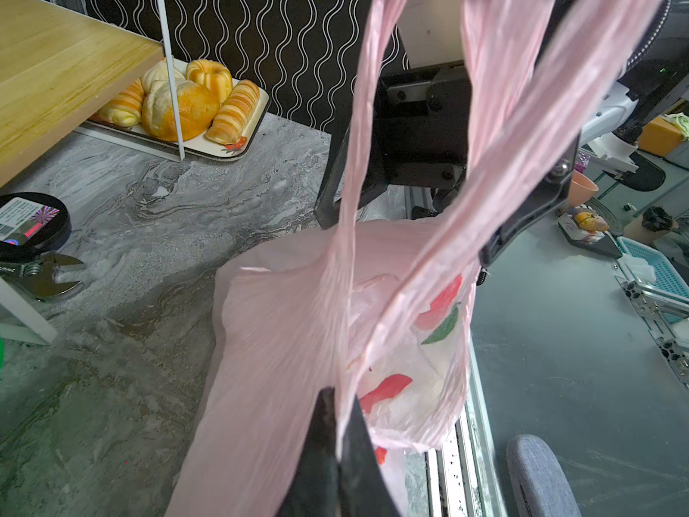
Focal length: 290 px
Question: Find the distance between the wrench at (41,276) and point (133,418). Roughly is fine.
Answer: 17 cm.

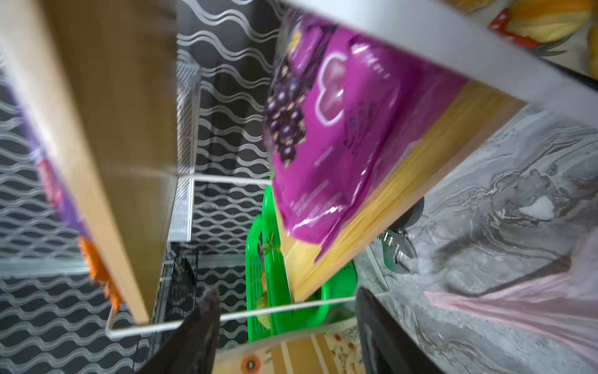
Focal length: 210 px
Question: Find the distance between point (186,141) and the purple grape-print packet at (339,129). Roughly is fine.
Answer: 27 cm.

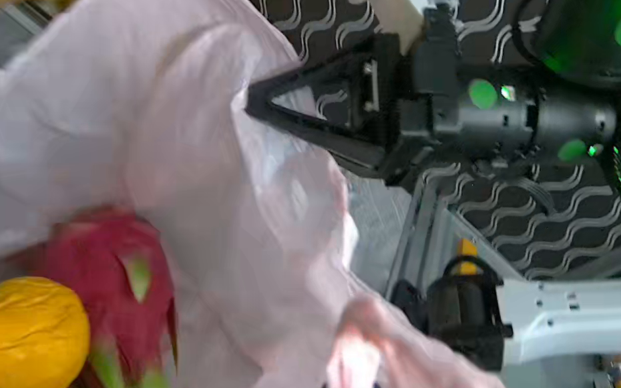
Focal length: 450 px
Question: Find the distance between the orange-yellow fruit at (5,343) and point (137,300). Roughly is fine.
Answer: 6 cm.

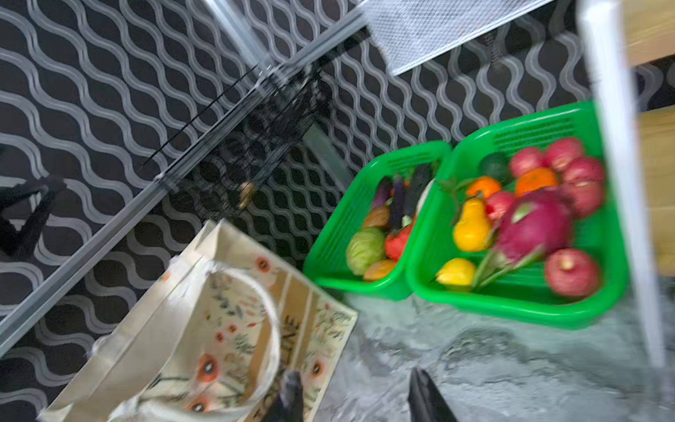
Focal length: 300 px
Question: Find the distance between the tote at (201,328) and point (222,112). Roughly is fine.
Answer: 46 cm.

